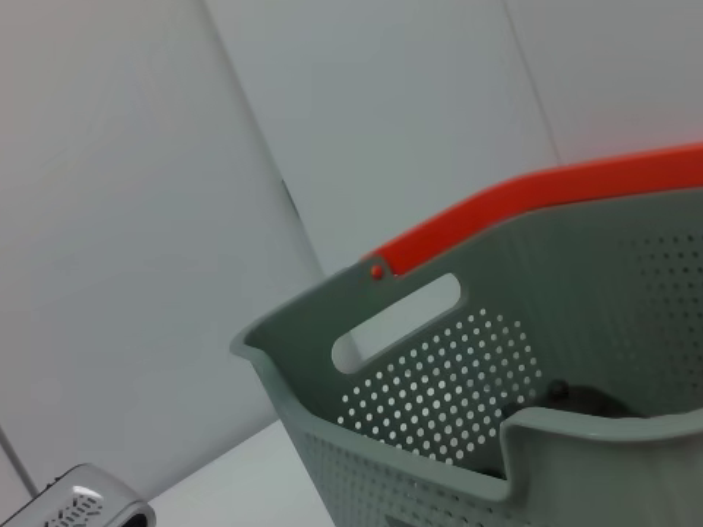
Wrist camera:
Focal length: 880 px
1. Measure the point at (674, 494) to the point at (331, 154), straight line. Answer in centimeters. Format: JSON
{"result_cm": 63.0}
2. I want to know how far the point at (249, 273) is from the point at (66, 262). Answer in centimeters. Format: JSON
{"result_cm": 19.0}
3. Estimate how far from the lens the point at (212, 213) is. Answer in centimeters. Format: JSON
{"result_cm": 92.9}
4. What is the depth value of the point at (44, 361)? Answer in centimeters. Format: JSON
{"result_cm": 86.1}
